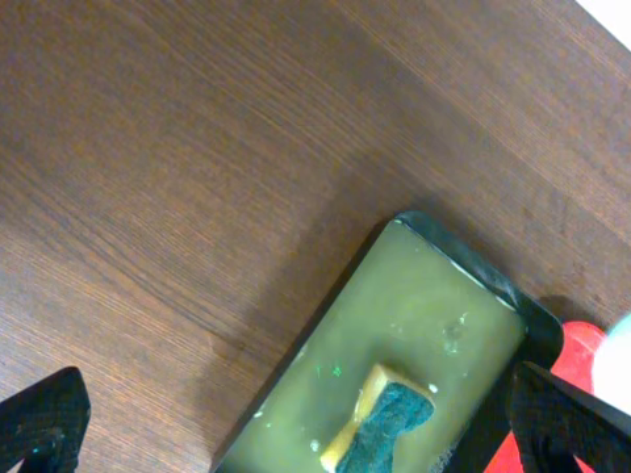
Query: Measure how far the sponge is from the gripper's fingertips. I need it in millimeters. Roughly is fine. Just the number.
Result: 268
